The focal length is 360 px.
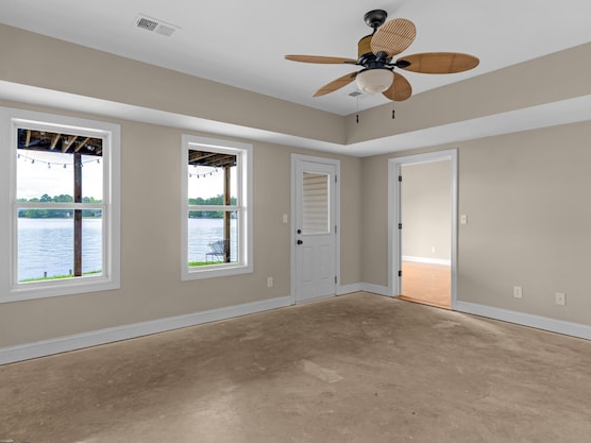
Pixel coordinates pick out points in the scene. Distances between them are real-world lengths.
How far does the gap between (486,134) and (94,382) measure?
4.88 metres

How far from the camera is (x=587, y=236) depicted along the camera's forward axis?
12.6ft

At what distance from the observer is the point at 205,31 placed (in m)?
2.90

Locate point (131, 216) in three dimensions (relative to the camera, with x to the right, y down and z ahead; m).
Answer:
(-1.77, -0.06, 3.87)

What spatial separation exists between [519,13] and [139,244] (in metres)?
4.01

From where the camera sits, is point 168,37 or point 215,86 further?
point 215,86

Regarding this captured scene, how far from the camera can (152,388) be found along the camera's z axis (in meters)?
2.73

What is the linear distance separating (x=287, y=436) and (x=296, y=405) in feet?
1.15

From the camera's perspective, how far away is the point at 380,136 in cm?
476

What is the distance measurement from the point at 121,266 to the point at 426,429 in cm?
318

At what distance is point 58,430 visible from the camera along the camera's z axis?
7.14 ft

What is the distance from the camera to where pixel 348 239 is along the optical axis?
237 inches

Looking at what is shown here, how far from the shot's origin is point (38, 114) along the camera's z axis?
332 cm

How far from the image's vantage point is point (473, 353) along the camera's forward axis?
3411 millimetres

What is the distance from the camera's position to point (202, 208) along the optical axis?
4.47 meters

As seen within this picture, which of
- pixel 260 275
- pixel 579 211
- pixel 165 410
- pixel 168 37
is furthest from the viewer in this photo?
pixel 260 275

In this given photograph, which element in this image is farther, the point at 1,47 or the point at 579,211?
the point at 579,211

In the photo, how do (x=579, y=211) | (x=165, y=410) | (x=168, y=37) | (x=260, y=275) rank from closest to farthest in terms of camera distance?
(x=165, y=410), (x=168, y=37), (x=579, y=211), (x=260, y=275)

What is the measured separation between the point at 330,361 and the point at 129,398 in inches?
63.8

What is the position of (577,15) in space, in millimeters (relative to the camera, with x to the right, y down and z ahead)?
(2081, -1522, 2622)

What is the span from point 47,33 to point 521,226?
5213mm

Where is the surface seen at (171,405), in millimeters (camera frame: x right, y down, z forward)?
(-842, 1248, 2478)
